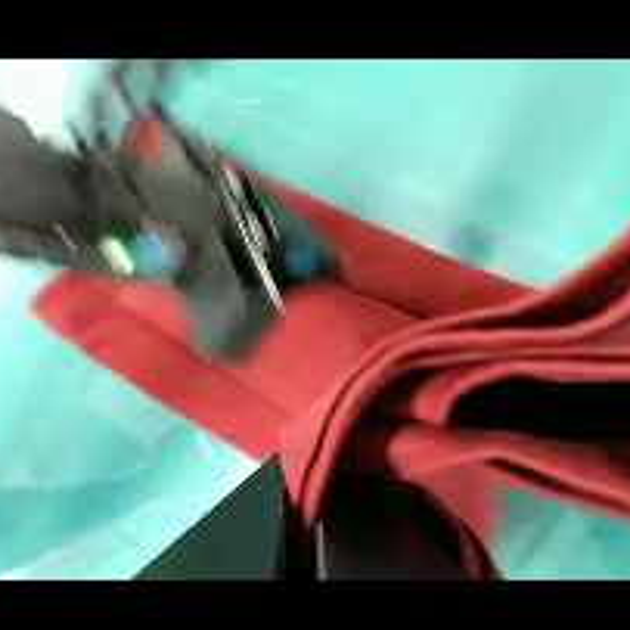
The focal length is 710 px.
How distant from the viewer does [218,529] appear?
11.9 cm

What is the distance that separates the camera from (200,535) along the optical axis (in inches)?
4.55

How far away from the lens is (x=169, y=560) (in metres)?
0.108

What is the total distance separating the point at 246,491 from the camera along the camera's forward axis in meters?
0.136
